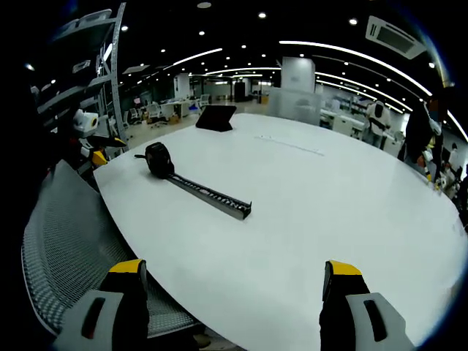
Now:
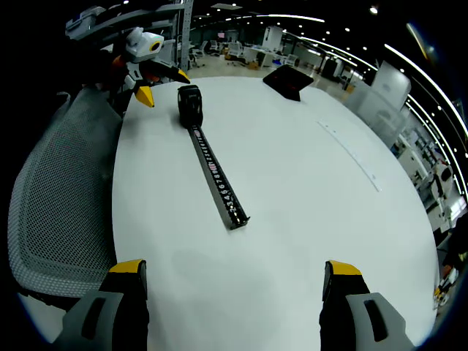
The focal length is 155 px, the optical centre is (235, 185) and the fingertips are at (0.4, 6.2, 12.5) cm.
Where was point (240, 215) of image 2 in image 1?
[244, 206]
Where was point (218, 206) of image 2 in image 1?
[223, 210]
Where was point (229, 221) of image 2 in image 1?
[240, 214]
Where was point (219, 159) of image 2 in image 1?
[205, 185]
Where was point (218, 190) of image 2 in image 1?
[217, 201]
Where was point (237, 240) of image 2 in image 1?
[251, 222]
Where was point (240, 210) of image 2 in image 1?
[242, 203]
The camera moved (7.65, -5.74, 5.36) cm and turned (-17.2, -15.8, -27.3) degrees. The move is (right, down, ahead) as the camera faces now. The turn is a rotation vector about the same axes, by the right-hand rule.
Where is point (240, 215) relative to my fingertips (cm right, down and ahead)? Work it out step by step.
In image 1: (244, 206)
Lens distortion: small
Corrected for the turn = (244, 206) rotated by (17.2, 15.8, 27.3) degrees = (287, 173)
Parallax in x = 287 − 240 = 47 px
Pixels from centre = 287 − 235 = 52 px
Depth = (focal length × move right − pixels from centre × move ahead) ÷ parallax = (155 × 7.65 − 52 × 5.36) ÷ 47 = (1185.75 − 278.72) ÷ 47 = 907.03 ÷ 47 = 19.3 cm
Right of the camera = (x − centre x) × depth ÷ focal length = (240 − 235) × 19.3 ÷ 155 = 0.6 cm
Down from the camera = (y − centre y) × depth ÷ focal length = (215 − 185) × 19.3 ÷ 155 = 3.7 cm
From the fingertips = (right, down, depth) − fingertips = (0.6, 3.7, 19.3) − (0.4, 6.2, 12.5) = (0.2, -2.5, 6.8) cm
Between the fingers? no
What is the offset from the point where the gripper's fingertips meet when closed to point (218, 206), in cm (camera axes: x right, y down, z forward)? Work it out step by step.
In image 1: (223, 210)
Lens distortion: small
Corrected for the turn = (223, 210) rotated by (17.2, 15.8, 27.3) degrees = (266, 166)
Parallax in x = 266 − 218 = 48 px
Pixels from centre = 266 − 235 = 31 px
Depth = (focal length × move right − pixels from centre × move ahead) ÷ parallax = (155 × 7.65 − 31 × 5.36) ÷ 48 = (1185.75 − 166.16) ÷ 48 = 1019.59 ÷ 48 = 21.2 cm
Right of the camera = (x − centre x) × depth ÷ focal length = (218 − 235) × 21.2 ÷ 155 = -2.3 cm
Down from the camera = (y − centre y) × depth ÷ focal length = (206 − 185) × 21.2 ÷ 155 = 2.9 cm
From the fingertips = (right, down, depth) − fingertips = (-2.3, 2.9, 21.2) − (0.4, 6.2, 12.5) = (-2.7, -3.3, 8.7) cm
Between the fingers? no
